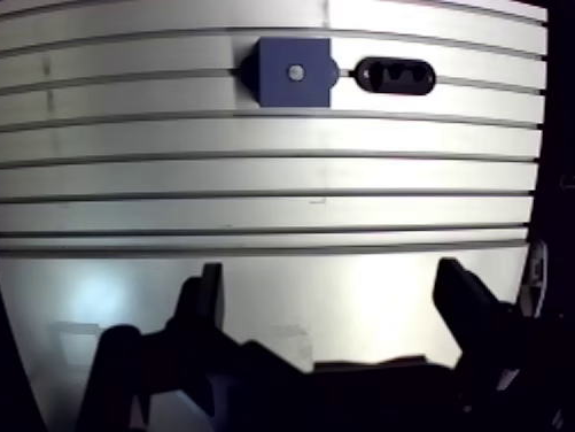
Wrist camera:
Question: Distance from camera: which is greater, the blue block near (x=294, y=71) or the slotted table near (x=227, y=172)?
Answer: The slotted table.

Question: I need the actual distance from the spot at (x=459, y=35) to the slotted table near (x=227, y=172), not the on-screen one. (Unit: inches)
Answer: 13.8 inches.

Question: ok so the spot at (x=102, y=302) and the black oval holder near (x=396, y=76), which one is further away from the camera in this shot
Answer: The spot at (x=102, y=302).

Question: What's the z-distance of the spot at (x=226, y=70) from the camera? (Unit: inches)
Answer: 19.7 inches.

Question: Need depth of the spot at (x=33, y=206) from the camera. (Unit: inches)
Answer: 20.5 inches.

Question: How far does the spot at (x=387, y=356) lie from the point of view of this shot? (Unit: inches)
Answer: 25.3 inches.

